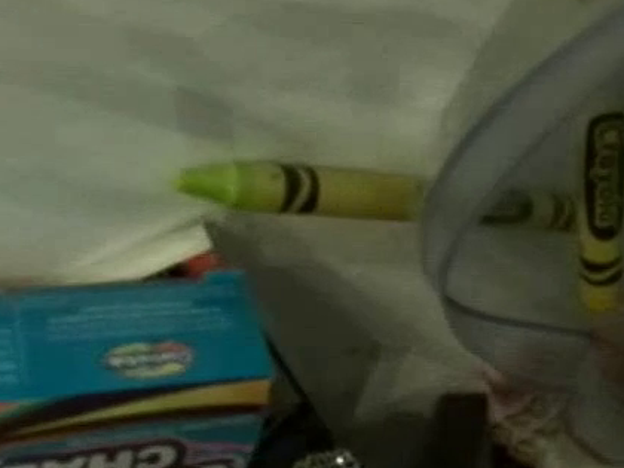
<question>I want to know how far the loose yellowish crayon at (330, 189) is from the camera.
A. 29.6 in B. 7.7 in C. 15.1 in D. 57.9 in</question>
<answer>B</answer>
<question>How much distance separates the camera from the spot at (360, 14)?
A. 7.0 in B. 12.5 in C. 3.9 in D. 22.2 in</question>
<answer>A</answer>
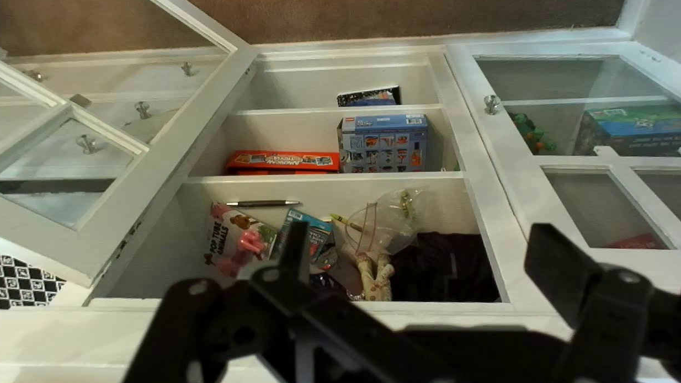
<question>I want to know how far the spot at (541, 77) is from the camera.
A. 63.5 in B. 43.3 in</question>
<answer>B</answer>
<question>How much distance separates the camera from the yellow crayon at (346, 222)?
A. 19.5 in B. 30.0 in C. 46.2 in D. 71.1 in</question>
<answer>B</answer>
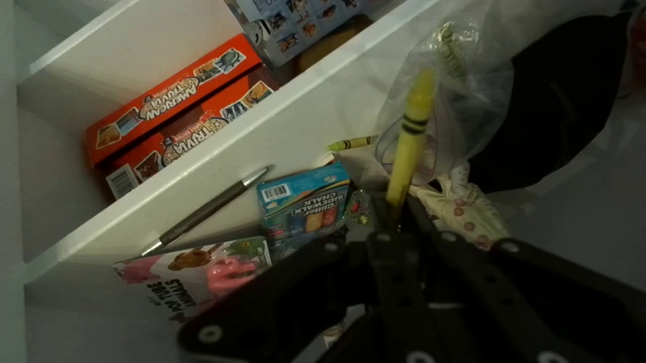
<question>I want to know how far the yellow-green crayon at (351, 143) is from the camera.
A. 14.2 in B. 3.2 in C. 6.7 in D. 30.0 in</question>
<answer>A</answer>
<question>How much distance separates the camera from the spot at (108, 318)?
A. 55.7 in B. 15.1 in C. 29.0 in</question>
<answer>B</answer>
